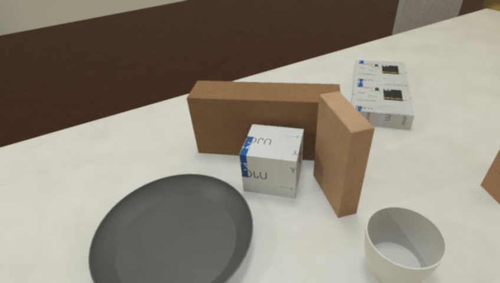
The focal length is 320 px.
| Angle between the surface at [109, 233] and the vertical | 48 deg |
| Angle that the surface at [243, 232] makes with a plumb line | 50 deg |
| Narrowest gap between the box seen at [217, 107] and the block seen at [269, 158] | 0.5 cm |
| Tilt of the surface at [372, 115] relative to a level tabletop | 88 deg |
